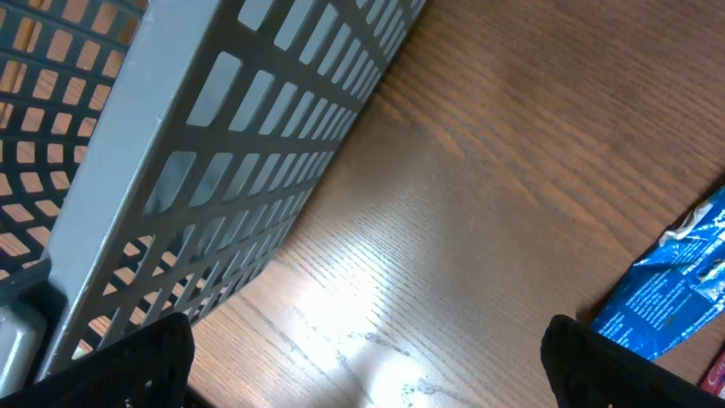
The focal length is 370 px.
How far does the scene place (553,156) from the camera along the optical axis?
30.8 centimetres

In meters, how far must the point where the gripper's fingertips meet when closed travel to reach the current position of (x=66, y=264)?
0.087

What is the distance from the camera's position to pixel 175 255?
0.556 ft

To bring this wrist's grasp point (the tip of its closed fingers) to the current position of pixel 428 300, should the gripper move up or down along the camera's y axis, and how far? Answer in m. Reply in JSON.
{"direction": "down", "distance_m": 0.057}

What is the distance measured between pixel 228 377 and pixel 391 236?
251mm

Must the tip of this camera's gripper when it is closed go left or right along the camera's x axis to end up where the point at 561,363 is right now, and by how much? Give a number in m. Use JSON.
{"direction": "right", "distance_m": 0.048}

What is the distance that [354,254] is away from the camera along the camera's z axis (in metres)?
0.361

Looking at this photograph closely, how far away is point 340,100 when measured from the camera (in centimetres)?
24.1

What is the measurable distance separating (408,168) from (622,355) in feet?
0.909

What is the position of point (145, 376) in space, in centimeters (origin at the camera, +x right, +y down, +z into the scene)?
(-4.9, 3.8, 8.1)

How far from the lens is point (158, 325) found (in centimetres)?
8.6

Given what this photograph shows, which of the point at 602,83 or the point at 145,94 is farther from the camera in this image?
the point at 602,83

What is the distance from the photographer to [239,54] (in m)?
0.109

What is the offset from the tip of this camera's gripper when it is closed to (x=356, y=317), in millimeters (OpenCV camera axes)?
(-8, 79, 271)

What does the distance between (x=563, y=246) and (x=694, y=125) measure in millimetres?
133

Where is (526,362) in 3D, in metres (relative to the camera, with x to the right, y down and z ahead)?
(0.144, 0.141, 0.328)

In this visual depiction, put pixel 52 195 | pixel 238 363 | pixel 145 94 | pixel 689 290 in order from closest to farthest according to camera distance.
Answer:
pixel 145 94 → pixel 689 290 → pixel 52 195 → pixel 238 363

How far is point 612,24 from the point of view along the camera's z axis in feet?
0.947

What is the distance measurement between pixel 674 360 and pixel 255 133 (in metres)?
0.366

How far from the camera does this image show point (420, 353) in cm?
35.2

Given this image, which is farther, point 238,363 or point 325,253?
point 238,363

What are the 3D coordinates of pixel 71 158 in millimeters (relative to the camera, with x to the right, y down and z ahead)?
(-291, -46, 361)

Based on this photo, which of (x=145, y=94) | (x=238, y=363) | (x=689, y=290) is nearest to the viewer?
(x=145, y=94)

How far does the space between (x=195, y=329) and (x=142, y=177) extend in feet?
1.229

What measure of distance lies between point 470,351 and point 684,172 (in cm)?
22.9

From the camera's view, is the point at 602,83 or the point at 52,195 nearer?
the point at 602,83

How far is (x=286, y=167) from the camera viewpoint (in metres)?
0.225
